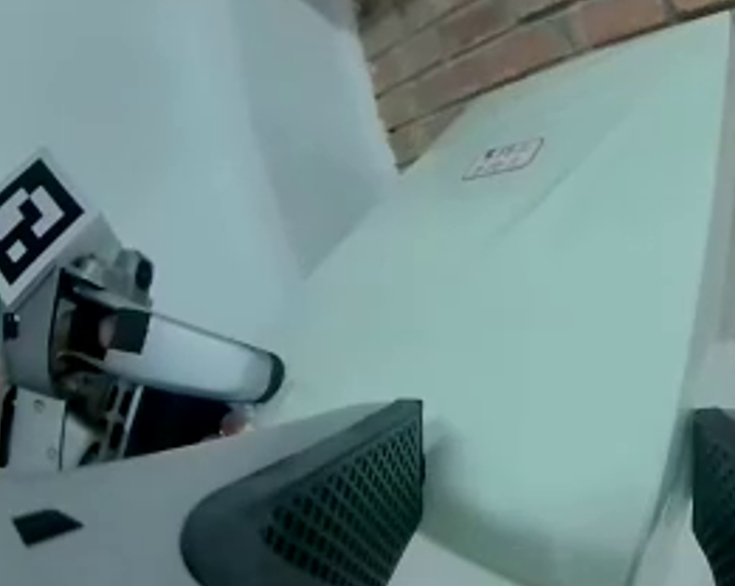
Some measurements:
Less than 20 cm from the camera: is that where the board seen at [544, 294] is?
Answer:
yes
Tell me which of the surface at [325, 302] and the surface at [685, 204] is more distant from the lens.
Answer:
surface at [325, 302]
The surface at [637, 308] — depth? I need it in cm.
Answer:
8.7
